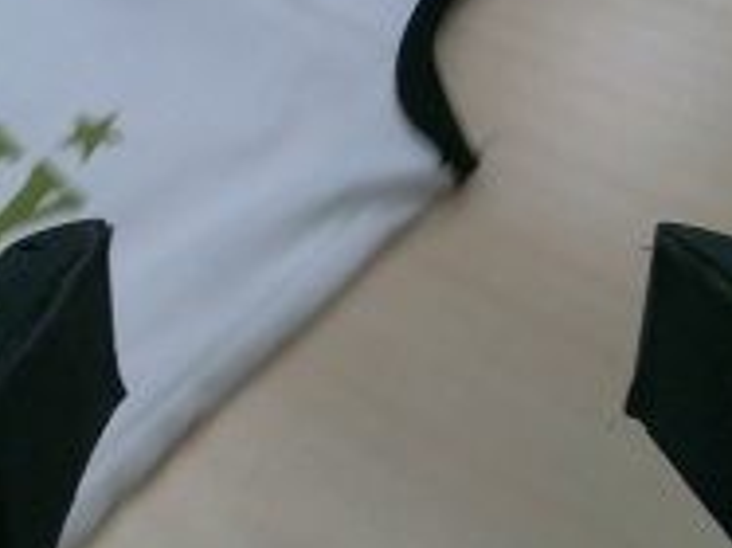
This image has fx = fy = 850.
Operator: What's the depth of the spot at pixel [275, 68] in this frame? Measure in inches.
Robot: 10.6 inches
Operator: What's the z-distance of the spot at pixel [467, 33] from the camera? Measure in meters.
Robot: 0.285 meters
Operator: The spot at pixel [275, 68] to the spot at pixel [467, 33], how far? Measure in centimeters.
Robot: 6.6 centimeters
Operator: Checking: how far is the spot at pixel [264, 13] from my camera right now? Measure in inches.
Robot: 11.2 inches
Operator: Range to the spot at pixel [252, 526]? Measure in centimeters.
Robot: 18.5 centimeters
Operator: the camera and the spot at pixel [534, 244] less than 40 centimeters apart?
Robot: Yes
